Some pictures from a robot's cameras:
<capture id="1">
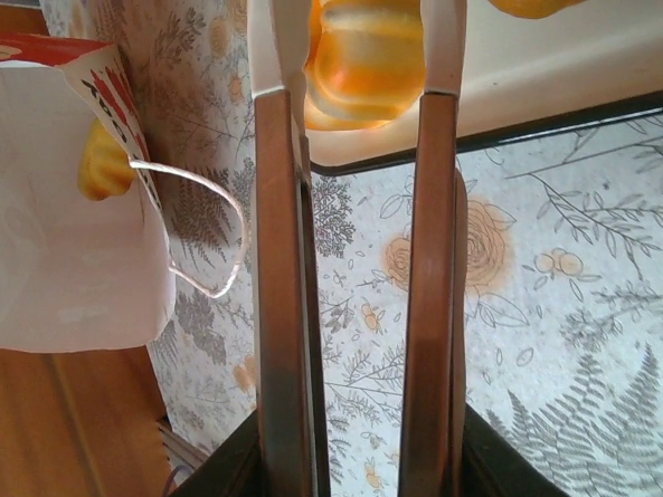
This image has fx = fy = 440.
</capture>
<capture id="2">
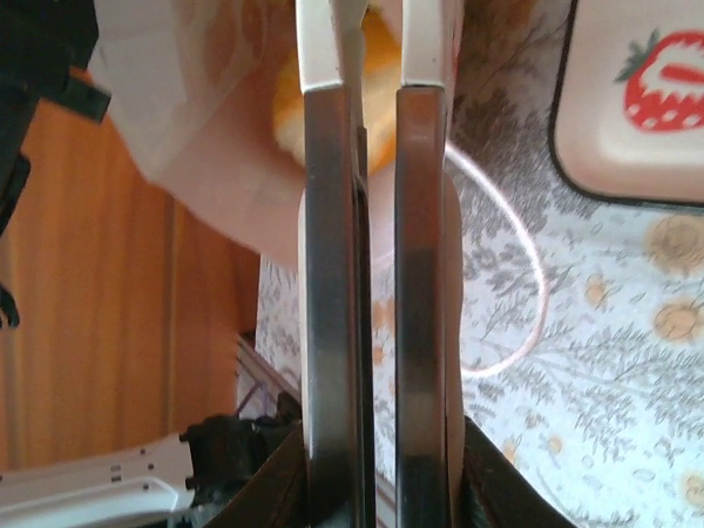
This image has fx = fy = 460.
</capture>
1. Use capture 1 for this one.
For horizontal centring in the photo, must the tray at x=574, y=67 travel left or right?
left
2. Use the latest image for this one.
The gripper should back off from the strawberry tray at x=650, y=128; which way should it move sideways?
left
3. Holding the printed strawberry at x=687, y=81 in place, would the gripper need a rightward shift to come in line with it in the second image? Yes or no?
Yes
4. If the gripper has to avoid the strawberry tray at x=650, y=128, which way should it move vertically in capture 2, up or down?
down
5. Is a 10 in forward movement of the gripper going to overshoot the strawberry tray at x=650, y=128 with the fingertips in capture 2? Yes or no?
Yes
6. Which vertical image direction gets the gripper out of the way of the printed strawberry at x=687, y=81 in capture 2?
down
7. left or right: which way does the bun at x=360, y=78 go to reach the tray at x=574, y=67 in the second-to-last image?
right
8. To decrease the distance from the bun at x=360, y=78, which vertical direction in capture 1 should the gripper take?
up
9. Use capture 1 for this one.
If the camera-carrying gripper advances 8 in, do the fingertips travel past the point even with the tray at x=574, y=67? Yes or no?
Yes
